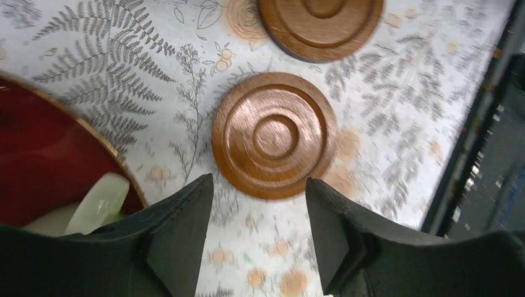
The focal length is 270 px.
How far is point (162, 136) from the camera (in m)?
0.221
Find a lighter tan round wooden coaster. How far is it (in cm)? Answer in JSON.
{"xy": [274, 125], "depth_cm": 23.1}
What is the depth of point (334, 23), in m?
0.221
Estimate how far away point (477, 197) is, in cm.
28.6
